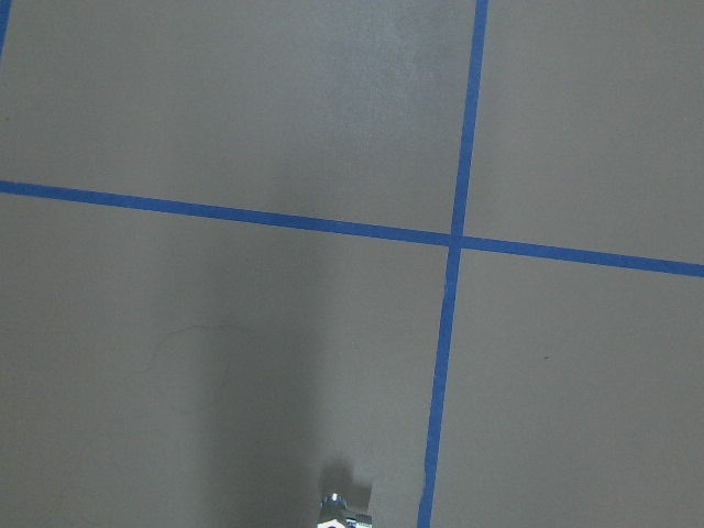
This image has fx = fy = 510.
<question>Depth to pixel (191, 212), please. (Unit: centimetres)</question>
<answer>41.9</answer>
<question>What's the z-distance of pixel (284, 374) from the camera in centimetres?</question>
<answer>40.9</answer>
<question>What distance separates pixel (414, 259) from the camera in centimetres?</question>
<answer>41.6</answer>
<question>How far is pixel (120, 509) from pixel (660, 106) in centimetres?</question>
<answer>55.1</answer>
